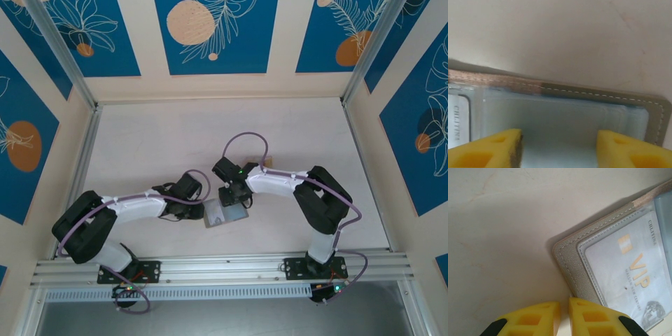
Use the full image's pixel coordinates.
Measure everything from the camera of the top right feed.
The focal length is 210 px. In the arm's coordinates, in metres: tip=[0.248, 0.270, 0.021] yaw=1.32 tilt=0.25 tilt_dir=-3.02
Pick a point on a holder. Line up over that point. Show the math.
Holder: pixel (656, 118)
Spot straight below the gripper: (561, 131)
Gap right in the image ≈ 0.044 m
Gap up in the image ≈ 0.009 m
Image right, in the arm's axes = (cos(yaw), sin(yaw)) = (cos(1.32), sin(1.32)) = (0.248, 0.969)
Image up, in the arm's axes = (-sin(yaw), cos(yaw)) = (-0.969, 0.248)
Move = gap right · image right + gap up · image up = 0.044 · (0.248, 0.969) + 0.009 · (-0.969, 0.248) = (0.002, 0.045) m
Target = tip + move = (0.248, 0.270) + (0.002, 0.045) = (0.250, 0.315) m
Distance to move = √(0.002² + 0.045²) = 0.045 m
Lined up before the move (within 0.02 m)? 0.045 ≥ 0.02, so no
